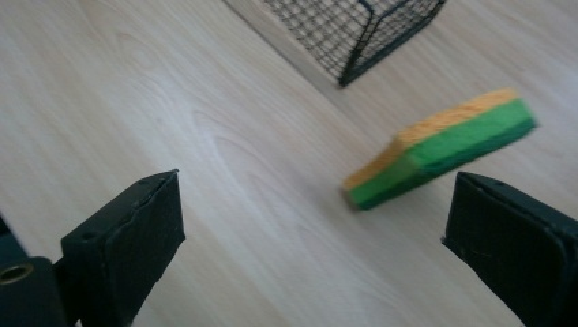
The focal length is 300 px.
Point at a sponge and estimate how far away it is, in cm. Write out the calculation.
Position in the image: (476, 127)
Edge pixels: (423, 120), (447, 170)
Apparent size = √((447 - 423)² + (170 - 120)²) = 55 px
Physical size ≈ 2.5 cm
Distance from the camera = focal length × physical size / apparent size = 300 × 2.5 / 55 = 13.6 cm
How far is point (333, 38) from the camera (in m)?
0.273
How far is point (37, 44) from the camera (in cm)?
22.8
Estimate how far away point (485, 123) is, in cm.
13.5
